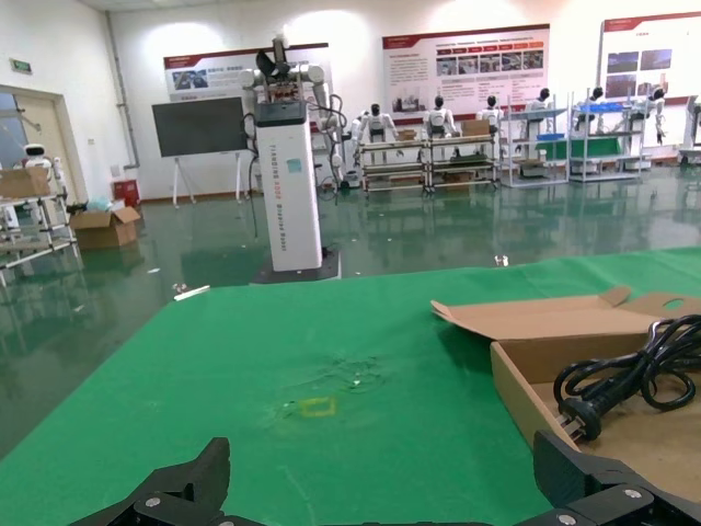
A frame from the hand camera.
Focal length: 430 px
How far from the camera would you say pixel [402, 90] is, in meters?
Approx. 6.32 m

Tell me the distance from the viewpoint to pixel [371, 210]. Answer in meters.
Approx. 4.99 m

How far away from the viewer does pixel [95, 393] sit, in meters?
Approx. 0.56 m

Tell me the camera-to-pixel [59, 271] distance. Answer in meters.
Approx. 3.88 m

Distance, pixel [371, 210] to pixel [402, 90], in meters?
Approx. 2.41 m

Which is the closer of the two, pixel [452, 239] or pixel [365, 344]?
Pixel [365, 344]

